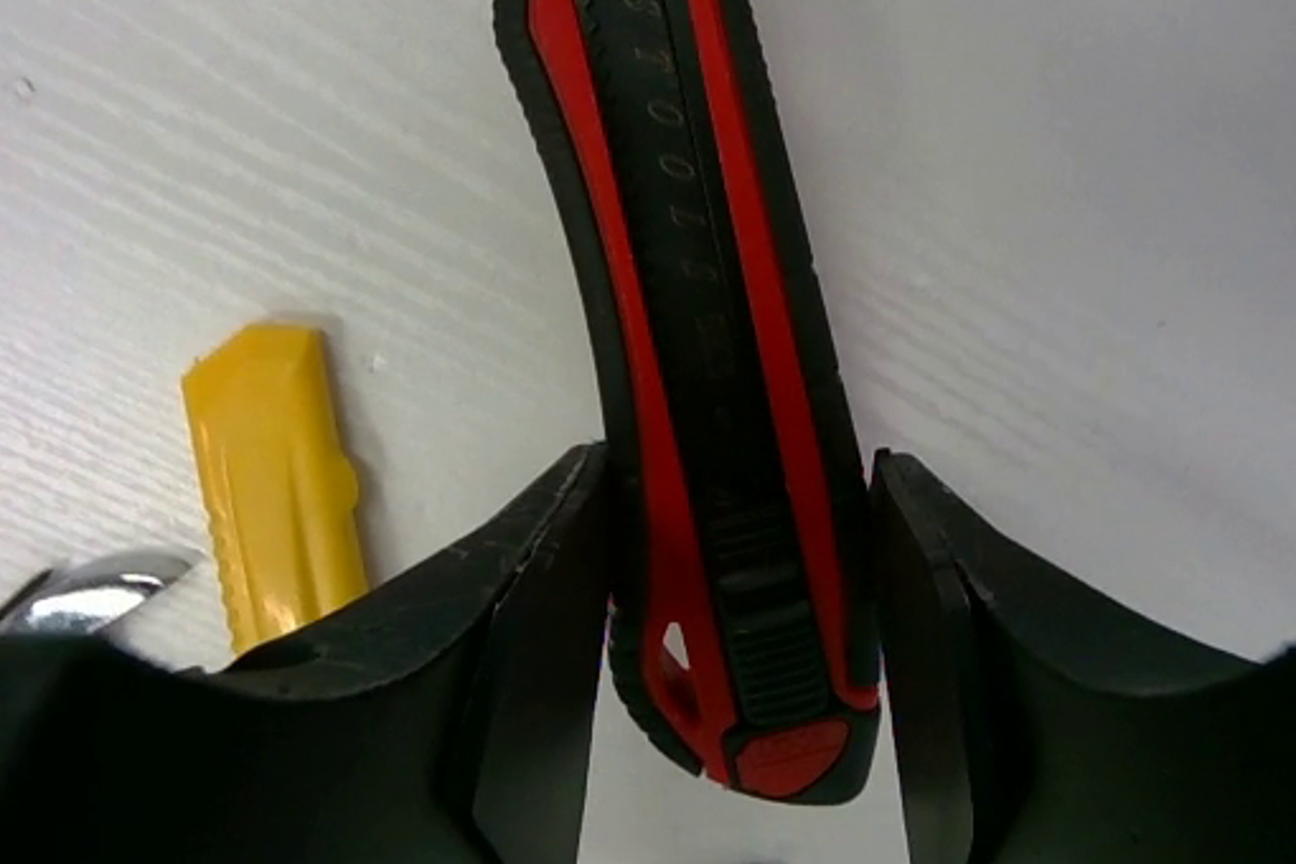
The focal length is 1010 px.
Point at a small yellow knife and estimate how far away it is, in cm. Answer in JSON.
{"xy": [273, 463], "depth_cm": 15.5}
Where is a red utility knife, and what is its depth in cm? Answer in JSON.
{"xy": [740, 626], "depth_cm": 13.0}
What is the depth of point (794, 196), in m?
0.130
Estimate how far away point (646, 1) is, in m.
0.123
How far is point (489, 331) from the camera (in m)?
0.161
